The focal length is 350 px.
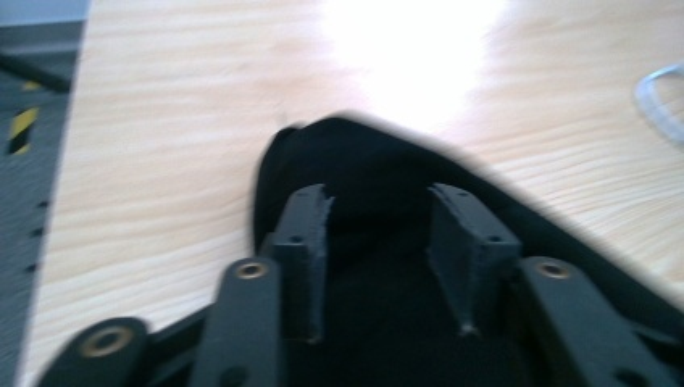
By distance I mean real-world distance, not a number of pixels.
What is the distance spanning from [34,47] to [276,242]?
1380 millimetres

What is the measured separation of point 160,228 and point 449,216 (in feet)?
0.579

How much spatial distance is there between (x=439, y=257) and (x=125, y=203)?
19.6 cm

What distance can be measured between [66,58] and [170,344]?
1302 millimetres

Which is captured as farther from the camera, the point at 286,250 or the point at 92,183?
the point at 92,183

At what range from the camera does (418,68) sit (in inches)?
12.56

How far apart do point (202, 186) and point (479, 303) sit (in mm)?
193

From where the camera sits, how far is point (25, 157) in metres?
0.905

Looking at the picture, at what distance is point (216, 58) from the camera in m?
0.301

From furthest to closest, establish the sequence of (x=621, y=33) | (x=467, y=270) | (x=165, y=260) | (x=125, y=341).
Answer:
(x=621, y=33), (x=165, y=260), (x=467, y=270), (x=125, y=341)

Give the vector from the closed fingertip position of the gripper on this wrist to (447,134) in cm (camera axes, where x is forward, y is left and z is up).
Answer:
(15.8, -7.2, 5.3)

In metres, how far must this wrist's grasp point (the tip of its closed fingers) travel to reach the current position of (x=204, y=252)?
0.125

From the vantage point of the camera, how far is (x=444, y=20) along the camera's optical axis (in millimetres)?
374

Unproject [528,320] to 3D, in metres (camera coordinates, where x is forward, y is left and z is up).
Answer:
(0.062, -0.033, -0.022)

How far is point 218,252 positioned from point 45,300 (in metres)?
0.086

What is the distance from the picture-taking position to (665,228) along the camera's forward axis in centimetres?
23.7

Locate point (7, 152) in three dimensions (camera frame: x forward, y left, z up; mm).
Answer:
(909, 875, 108)

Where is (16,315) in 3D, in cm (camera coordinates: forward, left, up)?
(69.6, 65.0, -24.3)

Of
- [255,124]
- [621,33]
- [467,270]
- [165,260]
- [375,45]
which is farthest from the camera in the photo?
[621,33]

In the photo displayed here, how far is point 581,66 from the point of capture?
1.130 feet

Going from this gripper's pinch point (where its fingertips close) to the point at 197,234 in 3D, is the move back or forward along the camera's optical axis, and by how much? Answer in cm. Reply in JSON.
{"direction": "forward", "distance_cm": 9.1}

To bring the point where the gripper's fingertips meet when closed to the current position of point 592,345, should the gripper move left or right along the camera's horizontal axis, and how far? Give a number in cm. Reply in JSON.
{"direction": "right", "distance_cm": 2.5}

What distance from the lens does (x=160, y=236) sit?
7.95 inches

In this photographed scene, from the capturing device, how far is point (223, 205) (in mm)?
217

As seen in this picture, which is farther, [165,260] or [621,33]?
[621,33]

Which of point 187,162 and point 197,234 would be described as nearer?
point 197,234

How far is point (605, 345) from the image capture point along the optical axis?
4.8 centimetres
